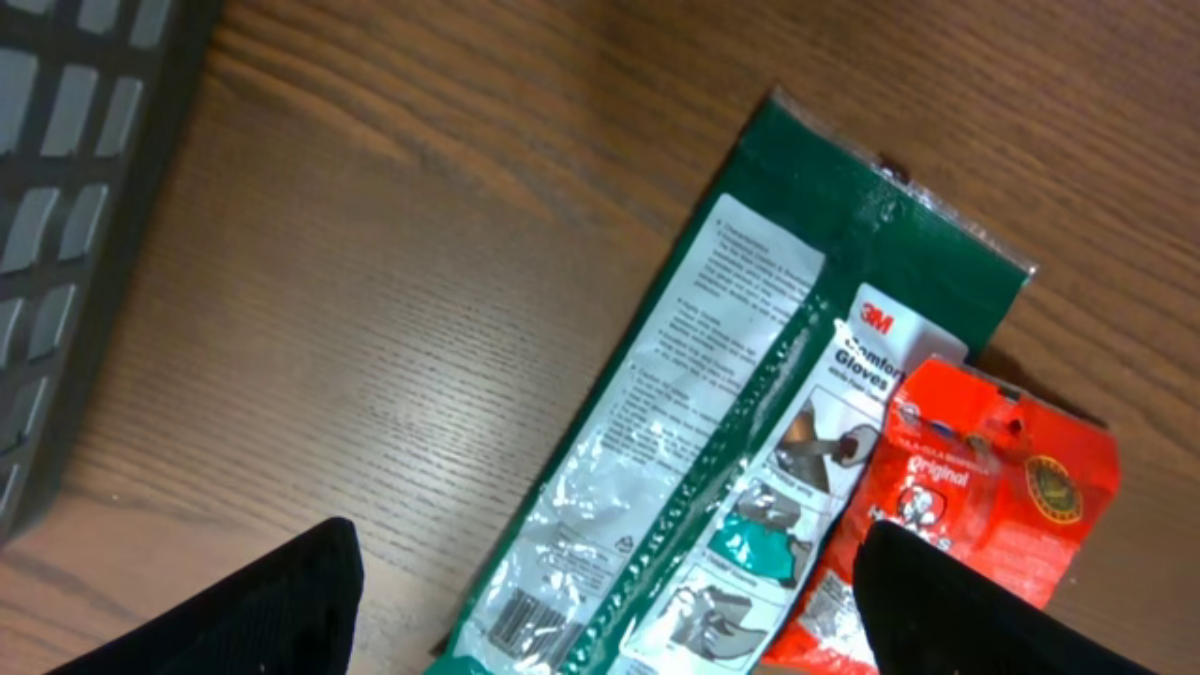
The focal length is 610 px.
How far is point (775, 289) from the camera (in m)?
0.249
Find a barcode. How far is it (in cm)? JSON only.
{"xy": [531, 634], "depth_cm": 27.9}
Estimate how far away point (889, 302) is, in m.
0.255
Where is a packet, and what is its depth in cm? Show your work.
Location: (827, 282)
Endpoints: (600, 379), (824, 528)
Span in pixels = √((824 − 600)² + (528 − 379)²) = 269 px
Real span ≈ 11.9 cm
Distance = focal length × real span / span in pixels = 610 × 11.9 / 269 = 27.0 cm
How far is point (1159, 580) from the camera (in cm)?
29.9
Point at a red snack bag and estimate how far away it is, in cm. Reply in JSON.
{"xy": [994, 475], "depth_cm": 25.0}
